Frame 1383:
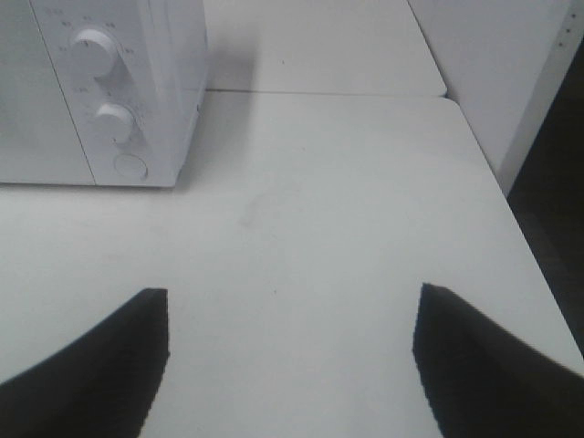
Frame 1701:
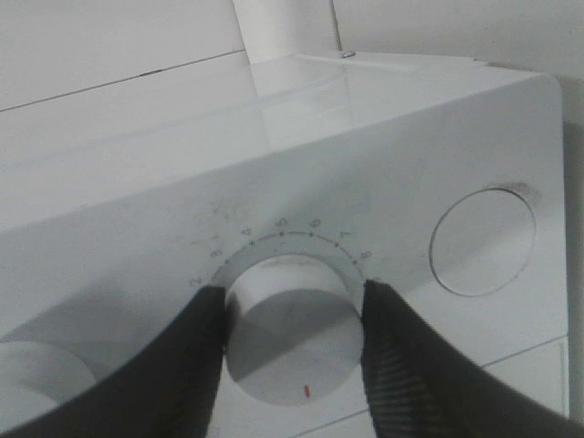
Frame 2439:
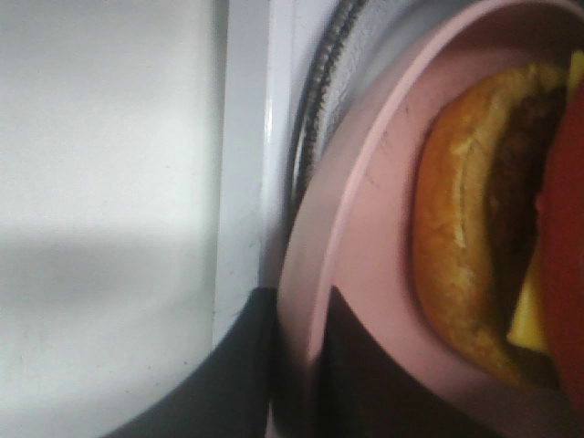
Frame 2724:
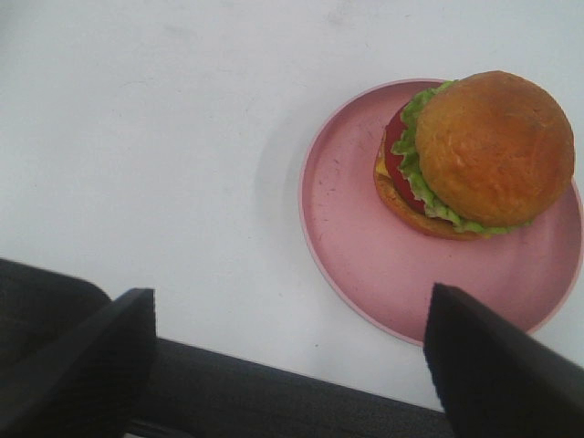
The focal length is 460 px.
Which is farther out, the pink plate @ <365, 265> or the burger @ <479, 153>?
The farther one is the pink plate.
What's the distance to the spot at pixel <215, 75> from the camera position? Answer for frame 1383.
The depth is 76.1 cm.
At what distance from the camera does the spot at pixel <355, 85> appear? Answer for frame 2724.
The camera is 39.5 cm from the spot at pixel <355, 85>.
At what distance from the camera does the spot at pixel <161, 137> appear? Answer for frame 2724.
37.1 cm, roughly.
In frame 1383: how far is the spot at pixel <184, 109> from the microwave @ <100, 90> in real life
Approximately 13.2 cm.
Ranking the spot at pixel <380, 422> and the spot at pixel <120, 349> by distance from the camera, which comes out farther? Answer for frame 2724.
The spot at pixel <380, 422> is farther.
